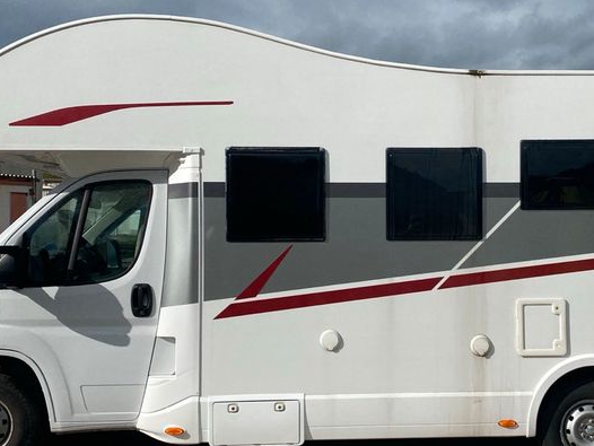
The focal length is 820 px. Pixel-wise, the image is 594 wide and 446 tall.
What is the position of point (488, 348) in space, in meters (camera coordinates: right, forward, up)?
(1.32, 5.57, -0.87)

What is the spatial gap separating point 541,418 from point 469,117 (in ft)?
7.20

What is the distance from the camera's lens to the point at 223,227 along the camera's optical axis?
5.75 meters

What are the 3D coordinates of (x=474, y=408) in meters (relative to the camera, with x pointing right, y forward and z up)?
(1.23, 5.59, -1.28)

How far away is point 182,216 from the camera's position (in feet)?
19.1

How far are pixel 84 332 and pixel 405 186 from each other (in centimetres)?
245

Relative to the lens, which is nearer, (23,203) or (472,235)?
(472,235)

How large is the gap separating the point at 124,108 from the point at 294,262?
157 cm

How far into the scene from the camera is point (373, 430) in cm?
562

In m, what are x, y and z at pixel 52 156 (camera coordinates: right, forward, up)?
(-1.76, 6.22, 0.48)

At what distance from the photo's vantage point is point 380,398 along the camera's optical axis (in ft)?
18.4

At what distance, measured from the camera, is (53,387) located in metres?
5.88

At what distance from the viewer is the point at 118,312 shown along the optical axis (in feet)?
19.3

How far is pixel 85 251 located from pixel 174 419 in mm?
1350

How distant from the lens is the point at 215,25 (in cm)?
585

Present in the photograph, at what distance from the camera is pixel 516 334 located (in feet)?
18.3

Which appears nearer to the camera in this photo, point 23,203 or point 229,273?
point 229,273

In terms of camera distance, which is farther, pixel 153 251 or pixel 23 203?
pixel 23 203

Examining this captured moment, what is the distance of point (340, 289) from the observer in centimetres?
566

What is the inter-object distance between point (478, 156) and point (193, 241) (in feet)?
6.74

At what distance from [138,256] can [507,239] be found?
8.47 feet
